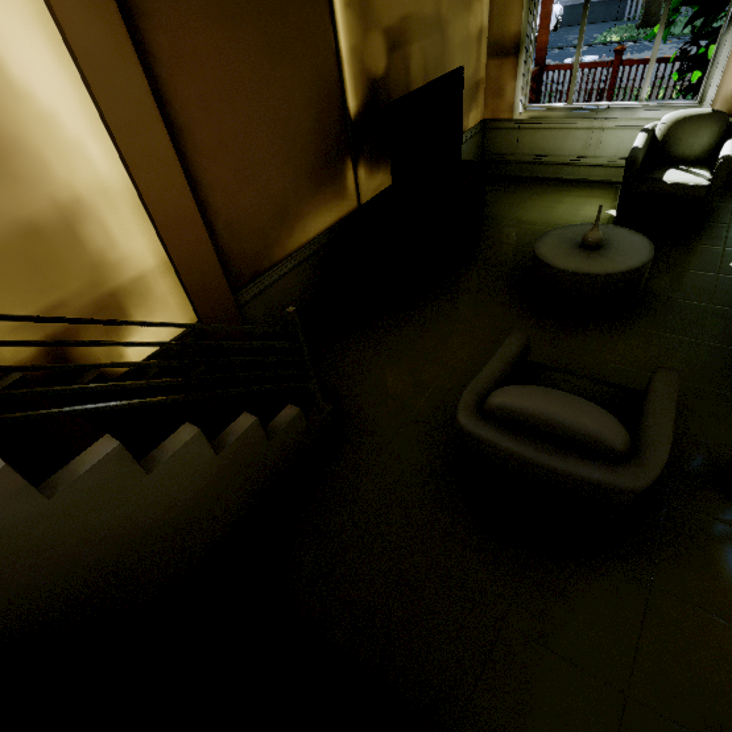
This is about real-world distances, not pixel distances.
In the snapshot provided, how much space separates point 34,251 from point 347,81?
2692mm

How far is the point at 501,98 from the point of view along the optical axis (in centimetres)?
553

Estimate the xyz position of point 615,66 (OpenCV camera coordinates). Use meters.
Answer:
(3.45, -4.14, 6.21)

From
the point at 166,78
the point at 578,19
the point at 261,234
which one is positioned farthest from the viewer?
the point at 578,19

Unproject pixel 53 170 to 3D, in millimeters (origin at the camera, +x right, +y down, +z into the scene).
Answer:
(-1496, -927, 2019)

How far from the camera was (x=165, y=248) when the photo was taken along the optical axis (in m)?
2.56

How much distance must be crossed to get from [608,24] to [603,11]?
1.45 meters

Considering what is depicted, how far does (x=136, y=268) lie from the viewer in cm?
247

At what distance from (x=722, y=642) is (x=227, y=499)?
231 cm

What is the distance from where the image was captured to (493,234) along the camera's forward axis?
4.82 metres

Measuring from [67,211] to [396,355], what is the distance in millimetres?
2301

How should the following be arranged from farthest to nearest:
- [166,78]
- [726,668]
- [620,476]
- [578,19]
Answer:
[578,19], [166,78], [726,668], [620,476]

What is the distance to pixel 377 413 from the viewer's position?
2.99 metres

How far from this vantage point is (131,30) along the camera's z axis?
2.15 m

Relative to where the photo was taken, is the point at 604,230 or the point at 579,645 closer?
the point at 579,645

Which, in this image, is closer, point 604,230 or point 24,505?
point 24,505

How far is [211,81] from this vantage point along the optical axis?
2.56m

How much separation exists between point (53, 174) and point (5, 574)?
1771 mm

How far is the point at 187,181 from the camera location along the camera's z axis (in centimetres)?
260

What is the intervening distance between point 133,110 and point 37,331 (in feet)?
4.07

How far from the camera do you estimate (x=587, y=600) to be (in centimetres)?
194

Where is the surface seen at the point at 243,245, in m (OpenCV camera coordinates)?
(-0.89, -0.86, 3.07)
